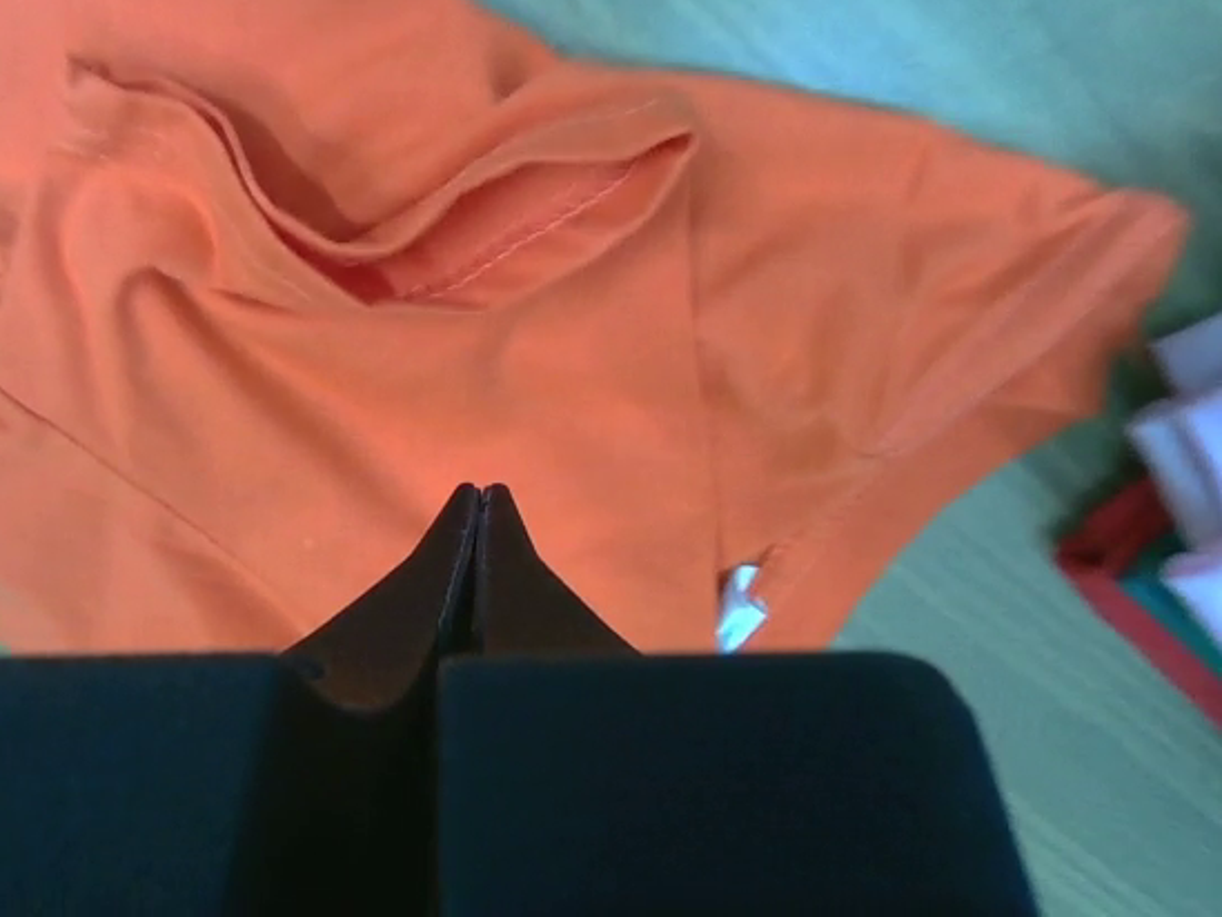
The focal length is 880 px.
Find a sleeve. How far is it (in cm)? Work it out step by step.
Location: (922, 294)
Opposite edges: (702, 364), (1133, 332)
Size in the image = √((1133 − 702)² + (364 − 332)²) = 432 px
Actual size ≈ 9.3 cm
Distance = focal length × actual size / size in the image = 880 × 9.3 / 432 = 18.9 cm
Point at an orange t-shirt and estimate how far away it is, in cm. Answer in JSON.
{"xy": [214, 243], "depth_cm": 19.3}
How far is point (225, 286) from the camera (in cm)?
19.8
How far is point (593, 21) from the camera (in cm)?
18.2
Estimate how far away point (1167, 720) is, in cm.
23.8
